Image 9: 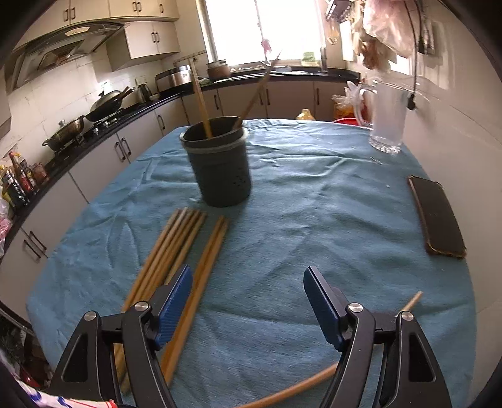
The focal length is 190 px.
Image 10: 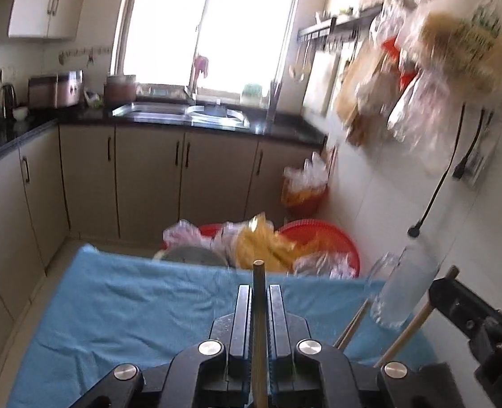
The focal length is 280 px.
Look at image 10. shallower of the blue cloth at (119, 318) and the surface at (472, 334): The surface at (472, 334)
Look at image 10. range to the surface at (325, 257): 88.9 cm
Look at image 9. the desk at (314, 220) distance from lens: 22.2 cm
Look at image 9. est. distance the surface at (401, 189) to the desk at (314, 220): 17.2 cm
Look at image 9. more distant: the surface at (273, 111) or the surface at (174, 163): The surface at (273, 111)
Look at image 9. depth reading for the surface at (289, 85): 111.8 cm
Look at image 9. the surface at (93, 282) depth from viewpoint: 19.1 cm
